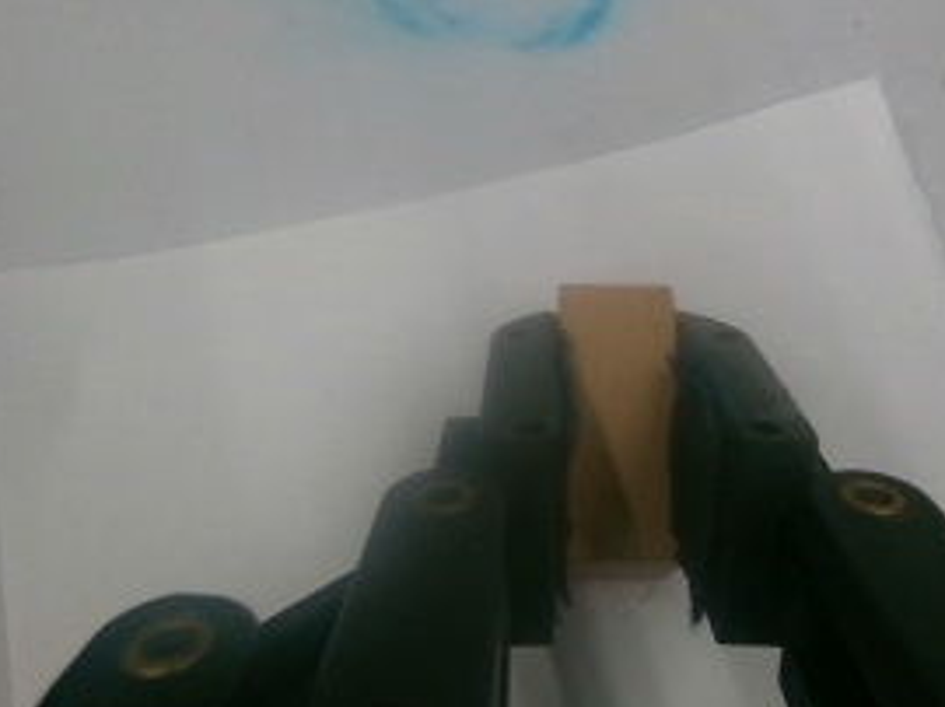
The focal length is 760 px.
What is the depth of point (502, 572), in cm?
6.3
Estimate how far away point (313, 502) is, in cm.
10.9
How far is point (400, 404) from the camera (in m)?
0.115
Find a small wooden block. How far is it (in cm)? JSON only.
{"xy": [617, 320], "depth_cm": 9.6}
